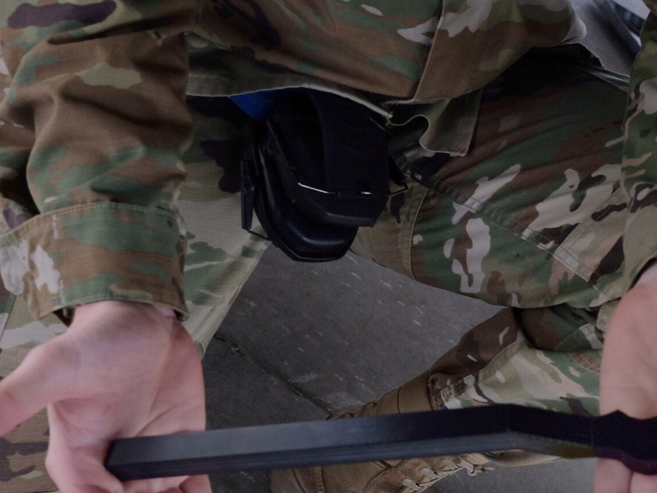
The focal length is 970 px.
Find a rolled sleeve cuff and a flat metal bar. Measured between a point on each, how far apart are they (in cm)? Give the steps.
Rolled sleeve cuff: at (96, 258), depth ≈ 65.1 cm
Flat metal bar: at (433, 440), depth ≈ 66.2 cm
Offset in the image plane ≈ 25.7 cm
Depth offset = 66.2 - 65.1 = 1.1 cm
Straight-line distance = sqrt(offset in the image plane^2 + depth offset^2) = sqrt(25.7^2 + 1.1^2) = 25.7 cm
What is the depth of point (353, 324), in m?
1.26
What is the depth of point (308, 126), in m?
0.84
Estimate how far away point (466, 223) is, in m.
0.90
